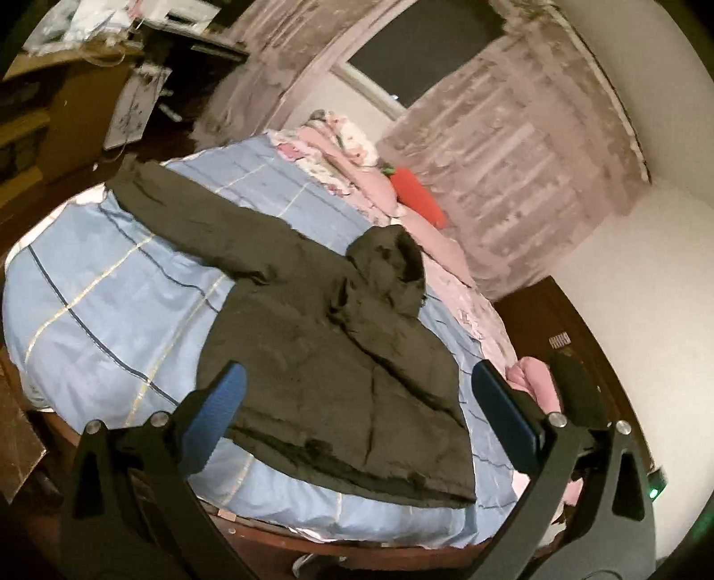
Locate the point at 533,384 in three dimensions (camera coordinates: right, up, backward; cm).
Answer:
(81.4, -46.8, -101.9)

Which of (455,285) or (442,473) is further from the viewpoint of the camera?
(455,285)

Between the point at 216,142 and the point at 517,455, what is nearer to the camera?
the point at 517,455

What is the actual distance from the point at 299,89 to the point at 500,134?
4.227ft

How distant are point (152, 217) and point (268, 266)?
225mm

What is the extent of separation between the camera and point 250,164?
29.27 inches

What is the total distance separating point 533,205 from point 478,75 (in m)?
0.982

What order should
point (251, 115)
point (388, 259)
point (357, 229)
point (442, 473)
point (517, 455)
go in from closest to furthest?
point (517, 455)
point (442, 473)
point (388, 259)
point (357, 229)
point (251, 115)

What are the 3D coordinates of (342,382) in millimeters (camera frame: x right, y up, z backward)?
(-25, -162, -429)

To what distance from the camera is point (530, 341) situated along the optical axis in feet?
5.334

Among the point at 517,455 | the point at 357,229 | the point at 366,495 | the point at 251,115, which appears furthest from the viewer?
the point at 251,115

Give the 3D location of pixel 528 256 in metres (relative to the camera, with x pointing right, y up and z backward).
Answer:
(1.327, 0.208, -1.830)

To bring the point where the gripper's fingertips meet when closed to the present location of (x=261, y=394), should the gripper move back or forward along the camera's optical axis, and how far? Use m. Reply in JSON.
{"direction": "forward", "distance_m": 0.166}

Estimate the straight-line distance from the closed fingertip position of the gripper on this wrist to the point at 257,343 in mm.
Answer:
259

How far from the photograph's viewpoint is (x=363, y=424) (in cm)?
39.3

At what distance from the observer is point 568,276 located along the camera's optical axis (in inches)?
67.81

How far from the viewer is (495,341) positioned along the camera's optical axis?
1.389 metres

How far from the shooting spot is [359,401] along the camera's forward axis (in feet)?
1.401

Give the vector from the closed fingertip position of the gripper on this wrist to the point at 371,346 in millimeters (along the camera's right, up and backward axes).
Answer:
(29, -91, -408)

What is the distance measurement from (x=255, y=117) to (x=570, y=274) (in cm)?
256.3

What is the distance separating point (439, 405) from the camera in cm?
56.8

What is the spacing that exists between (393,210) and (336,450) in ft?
4.201

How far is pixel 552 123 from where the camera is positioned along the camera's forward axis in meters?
1.246

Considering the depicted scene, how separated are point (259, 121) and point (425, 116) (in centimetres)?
102.6

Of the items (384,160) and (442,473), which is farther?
(384,160)

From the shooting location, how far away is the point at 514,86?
1170 mm

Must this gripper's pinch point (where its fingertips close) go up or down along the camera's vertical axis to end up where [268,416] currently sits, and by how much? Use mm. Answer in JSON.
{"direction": "down", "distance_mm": 123}
